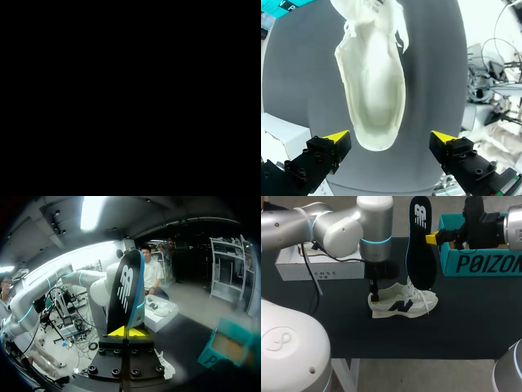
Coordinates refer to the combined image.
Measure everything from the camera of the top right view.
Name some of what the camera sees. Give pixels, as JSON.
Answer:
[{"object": "shoe", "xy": [372, 78]}]

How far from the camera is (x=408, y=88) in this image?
220 mm

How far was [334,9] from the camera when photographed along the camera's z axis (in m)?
0.187

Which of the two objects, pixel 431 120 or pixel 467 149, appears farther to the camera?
pixel 431 120

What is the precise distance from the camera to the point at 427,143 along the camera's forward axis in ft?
0.784

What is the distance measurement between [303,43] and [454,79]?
15.31 inches

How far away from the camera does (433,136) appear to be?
10.3cm

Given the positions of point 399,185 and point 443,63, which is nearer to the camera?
point 443,63

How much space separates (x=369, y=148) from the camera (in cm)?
10.8

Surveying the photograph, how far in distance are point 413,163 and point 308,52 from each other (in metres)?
0.382

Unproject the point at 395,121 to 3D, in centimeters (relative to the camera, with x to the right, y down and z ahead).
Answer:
(0.5, 3.0, 13.9)

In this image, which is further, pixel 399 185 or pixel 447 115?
pixel 399 185

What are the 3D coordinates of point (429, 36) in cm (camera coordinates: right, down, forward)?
(8.6, -13.5, 20.8)

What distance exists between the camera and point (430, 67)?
21.7 centimetres

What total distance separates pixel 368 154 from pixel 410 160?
4.05 inches

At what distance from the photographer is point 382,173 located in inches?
9.70

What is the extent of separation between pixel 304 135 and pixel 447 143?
0.293 metres

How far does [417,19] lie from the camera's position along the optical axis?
0.659 feet
